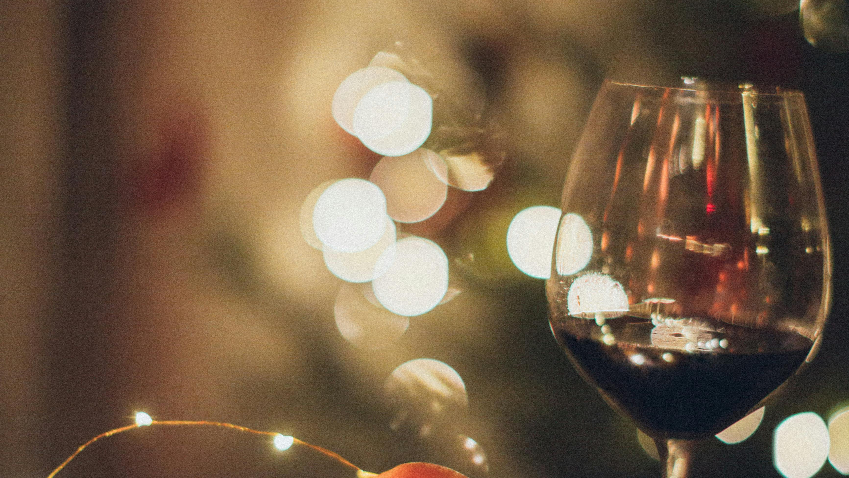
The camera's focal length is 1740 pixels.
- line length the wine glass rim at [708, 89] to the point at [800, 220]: 6.2 centimeters
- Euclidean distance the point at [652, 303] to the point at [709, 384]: 3.9 centimeters
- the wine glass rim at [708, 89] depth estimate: 66.4 centimeters
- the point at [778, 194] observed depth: 66.7 centimeters
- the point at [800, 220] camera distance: 67.3 centimeters
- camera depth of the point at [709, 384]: 68.6 centimeters
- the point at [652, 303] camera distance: 69.1 centimeters
